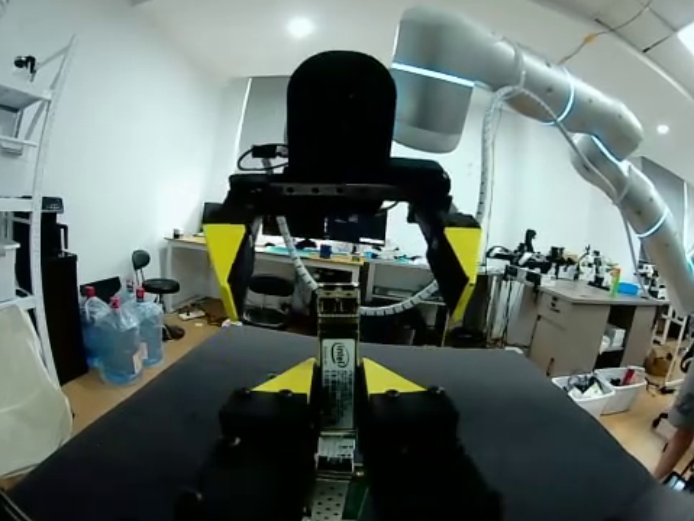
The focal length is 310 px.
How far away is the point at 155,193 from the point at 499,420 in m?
2.797

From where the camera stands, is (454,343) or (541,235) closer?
(454,343)

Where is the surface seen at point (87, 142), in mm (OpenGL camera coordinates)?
(-1738, 772, -1373)

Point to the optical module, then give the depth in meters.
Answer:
[336,363], 0.119 meters

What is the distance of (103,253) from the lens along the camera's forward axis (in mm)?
1731

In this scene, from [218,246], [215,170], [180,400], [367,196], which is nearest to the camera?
[218,246]

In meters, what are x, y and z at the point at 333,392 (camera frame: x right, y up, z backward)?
(-0.005, -0.055, -0.118)

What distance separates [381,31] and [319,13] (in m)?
0.503

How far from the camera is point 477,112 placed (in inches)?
107.20

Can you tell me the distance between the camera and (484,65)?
9.33 inches

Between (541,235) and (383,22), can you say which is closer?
(383,22)

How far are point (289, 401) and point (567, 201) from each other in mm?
3548

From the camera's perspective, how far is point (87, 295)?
1.383m

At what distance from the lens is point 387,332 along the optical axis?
237.4 centimetres

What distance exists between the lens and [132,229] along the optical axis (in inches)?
79.55

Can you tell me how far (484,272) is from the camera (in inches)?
94.47

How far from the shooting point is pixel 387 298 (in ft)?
8.401

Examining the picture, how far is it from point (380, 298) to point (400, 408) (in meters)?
2.487
